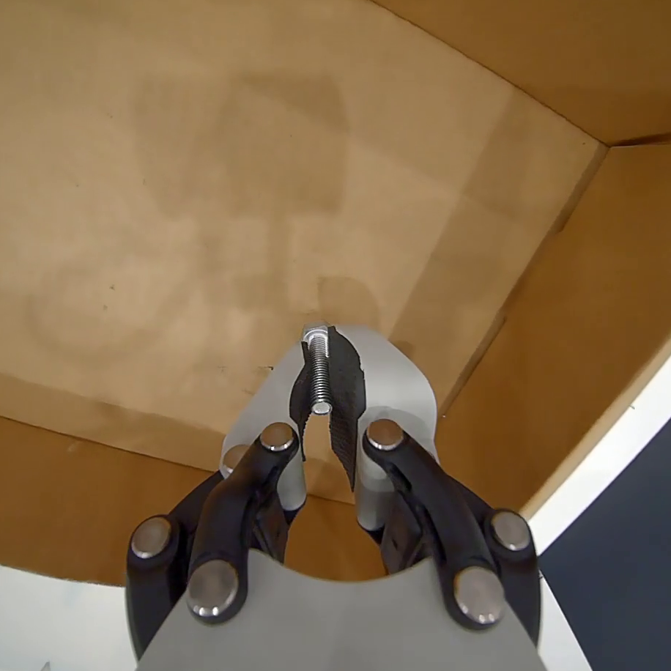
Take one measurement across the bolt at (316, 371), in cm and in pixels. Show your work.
Physical span ≈ 3.2 cm
Edges: (314, 325), (319, 415)
Apparent span = sqrt((319 - 314)^2 + (415 - 325)^2) = 90 px
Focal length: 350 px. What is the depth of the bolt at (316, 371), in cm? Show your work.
Distance from the camera = focal length * physical span / apparent span = 350 * 3.2 / 90 = 12.4 cm
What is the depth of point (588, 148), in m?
0.12
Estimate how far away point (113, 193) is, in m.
0.12
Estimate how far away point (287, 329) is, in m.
0.15
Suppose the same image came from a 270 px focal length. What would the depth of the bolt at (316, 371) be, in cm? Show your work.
Distance from the camera = focal length * physical span / apparent span = 270 * 3.2 / 90 = 9.6 cm
